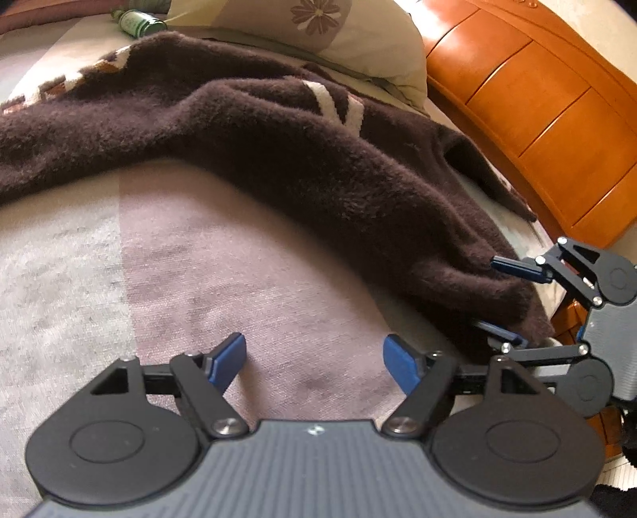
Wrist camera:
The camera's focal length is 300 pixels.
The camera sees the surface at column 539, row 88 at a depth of 61.2cm.
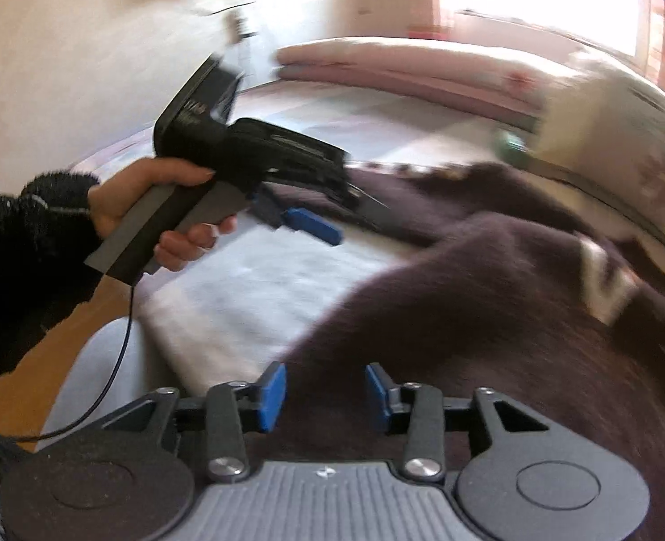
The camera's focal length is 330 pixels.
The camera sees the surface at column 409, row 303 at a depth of 26.4cm.
